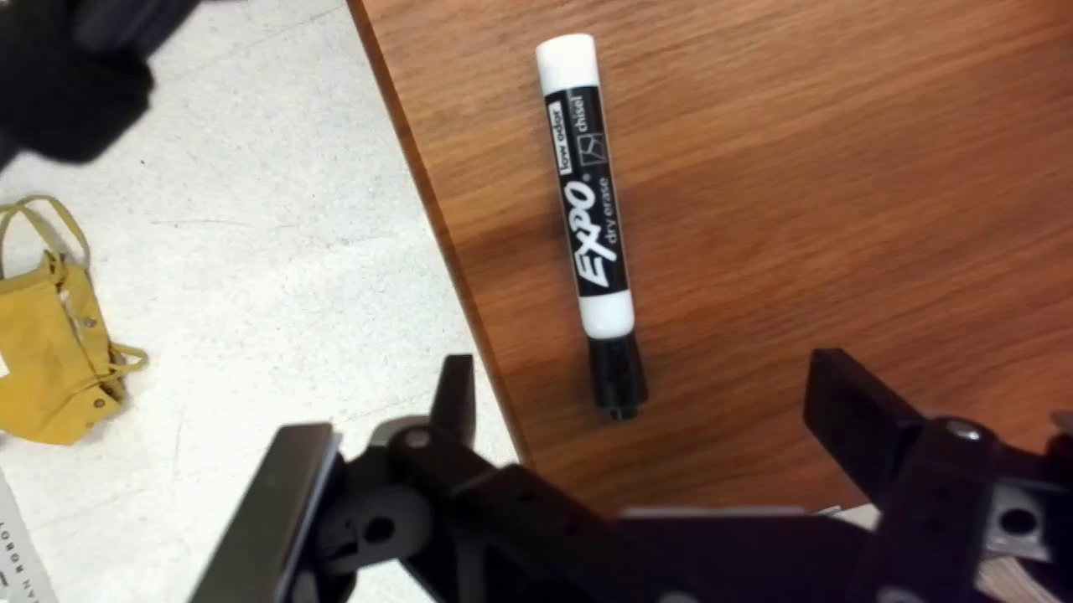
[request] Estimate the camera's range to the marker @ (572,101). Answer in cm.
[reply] The marker @ (572,101) sits about 17.8 cm away.
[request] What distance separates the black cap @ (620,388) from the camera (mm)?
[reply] About 192 mm.
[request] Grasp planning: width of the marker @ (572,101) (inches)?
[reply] I'd estimate 0.6 in.
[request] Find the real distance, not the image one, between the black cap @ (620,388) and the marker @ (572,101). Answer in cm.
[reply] approx 8.8 cm
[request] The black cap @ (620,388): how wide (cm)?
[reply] My estimate is 1.6 cm.
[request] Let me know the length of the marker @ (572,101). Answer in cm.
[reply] Approximately 11.8 cm.
